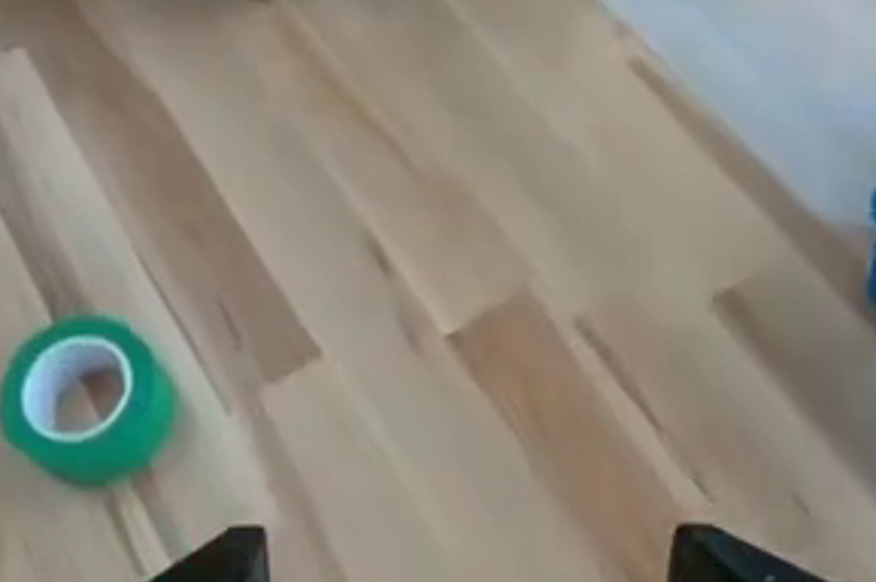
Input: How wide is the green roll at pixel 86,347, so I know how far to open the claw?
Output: Roughly 6.7cm.
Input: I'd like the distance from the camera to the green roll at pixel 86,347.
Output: Roughly 38.0cm.
